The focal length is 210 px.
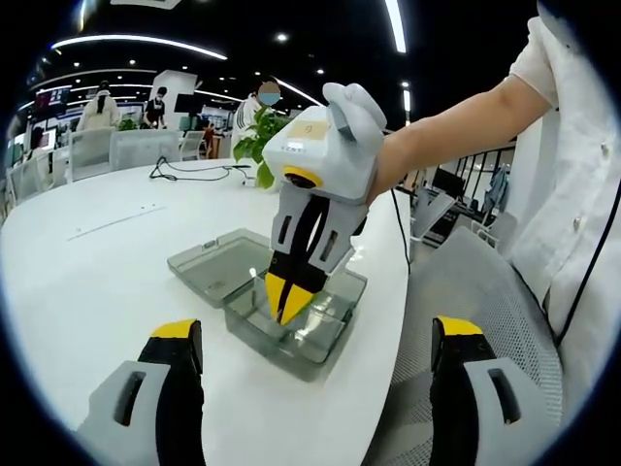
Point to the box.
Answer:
(320,354)

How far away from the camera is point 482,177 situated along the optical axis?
354.0cm

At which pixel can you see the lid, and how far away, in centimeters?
[209, 264], 25.3 centimeters

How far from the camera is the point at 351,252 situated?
0.167 m

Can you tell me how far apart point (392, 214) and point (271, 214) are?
56.1cm

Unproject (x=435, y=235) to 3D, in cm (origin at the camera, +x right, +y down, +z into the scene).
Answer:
(186.0, 5.5, 277.4)

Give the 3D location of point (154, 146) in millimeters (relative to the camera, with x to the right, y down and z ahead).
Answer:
(-873, -468, 787)

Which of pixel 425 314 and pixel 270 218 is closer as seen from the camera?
pixel 425 314

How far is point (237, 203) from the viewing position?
54.1 centimetres

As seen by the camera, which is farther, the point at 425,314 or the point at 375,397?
the point at 425,314

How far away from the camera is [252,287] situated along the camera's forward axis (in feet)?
0.739

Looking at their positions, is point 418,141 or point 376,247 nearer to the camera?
point 418,141

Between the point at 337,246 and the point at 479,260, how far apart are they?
0.848 ft

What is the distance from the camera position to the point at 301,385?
157 millimetres

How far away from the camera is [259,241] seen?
338 millimetres

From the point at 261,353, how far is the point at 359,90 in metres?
0.241

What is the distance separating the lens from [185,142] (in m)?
2.137

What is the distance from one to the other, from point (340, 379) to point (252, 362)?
0.091m

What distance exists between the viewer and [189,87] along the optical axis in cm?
352.7
